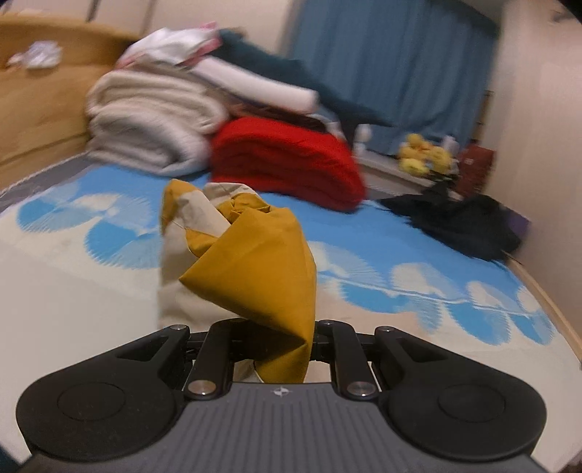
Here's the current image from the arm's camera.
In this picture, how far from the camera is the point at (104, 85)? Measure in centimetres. ~79.9 cm
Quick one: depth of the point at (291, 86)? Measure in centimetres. ~91.7 cm
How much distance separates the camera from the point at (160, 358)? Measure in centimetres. ~7.0 cm
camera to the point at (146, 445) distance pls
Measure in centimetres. ~3.7 cm
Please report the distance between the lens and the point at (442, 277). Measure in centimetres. ~73.8 cm
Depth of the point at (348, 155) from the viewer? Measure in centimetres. ~97.9 cm
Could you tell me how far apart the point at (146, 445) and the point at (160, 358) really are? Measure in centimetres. ~3.5 cm
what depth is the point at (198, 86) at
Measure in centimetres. ~85.9 cm
